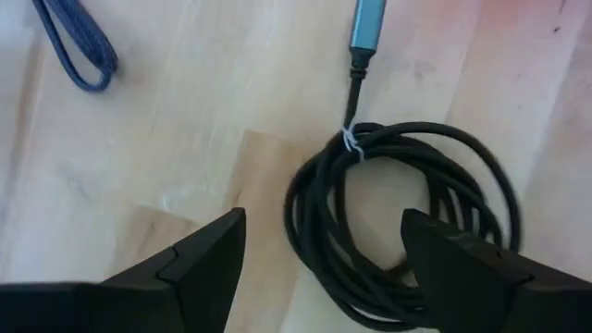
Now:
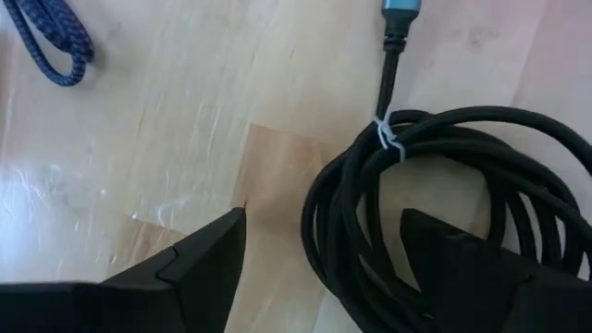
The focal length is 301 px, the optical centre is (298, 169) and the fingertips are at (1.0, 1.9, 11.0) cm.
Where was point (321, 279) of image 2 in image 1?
[299, 256]
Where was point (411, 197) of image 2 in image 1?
[369, 190]
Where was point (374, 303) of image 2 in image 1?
[340, 274]
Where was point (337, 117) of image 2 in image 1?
[312, 126]
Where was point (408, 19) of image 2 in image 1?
[368, 56]
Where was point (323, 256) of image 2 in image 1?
[300, 237]
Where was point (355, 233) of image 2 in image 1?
[326, 216]
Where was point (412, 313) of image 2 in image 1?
[370, 281]
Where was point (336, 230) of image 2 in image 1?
[311, 216]
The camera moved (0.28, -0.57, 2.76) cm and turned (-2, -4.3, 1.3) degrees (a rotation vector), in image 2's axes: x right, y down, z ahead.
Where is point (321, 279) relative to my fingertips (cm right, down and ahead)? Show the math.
Match in image 1: (299, 256)
Lens distortion: small
Corrected for the turn = (299, 256) rotated by (2, 4.3, -1.3) degrees = (323, 245)
Disparity in y = 245 - 279 = -34 px
Pixels from centre = 245 - 169 = 76 px
Depth = (focal length * move down - pixels from centre * move ahead) / disparity = (301 * (-0.57) - 76 * 2.76) / (-34) = (-171.57 - 209.76) / (-34) = -381.33 / (-34) = 11.2 cm
Right of the camera = (x - centre x) * depth / focal length = (321 - 298) * 11.2 / 301 = 0.9 cm
Down from the camera = (y - centre y) * depth / focal length = (279 - 169) * 11.2 / 301 = 4.1 cm
From the fingertips = (right, down, depth) - fingertips = (0.9, 4.1, 11.2) - (1.0, 1.9, 11.0) = (-0.1, 2.2, 0.2) cm
Between the fingers? no
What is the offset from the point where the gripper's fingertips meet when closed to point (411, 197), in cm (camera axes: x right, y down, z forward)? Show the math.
Match in image 1: (369, 190)
Lens distortion: small
Corrected for the turn = (369, 190) rotated by (2, 4.3, -1.3) degrees = (394, 178)
Disparity in y = 178 - 197 = -19 px
Pixels from centre = 178 - 169 = 9 px
Depth = (focal length * move down - pixels from centre * move ahead) / disparity = (301 * (-0.57) - 9 * 2.76) / (-19) = (-171.57 - 24.84) / (-19) = -196.41 / (-19) = 10.3 cm
Right of the camera = (x - centre x) * depth / focal length = (411 - 298) * 10.3 / 301 = 3.9 cm
Down from the camera = (y - centre y) * depth / focal length = (197 - 169) * 10.3 / 301 = 1.0 cm
From the fingertips = (right, down, depth) - fingertips = (3.9, 1.0, 10.3) - (1.0, 1.9, 11.0) = (2.9, -0.9, -0.7) cm
Between the fingers? maybe
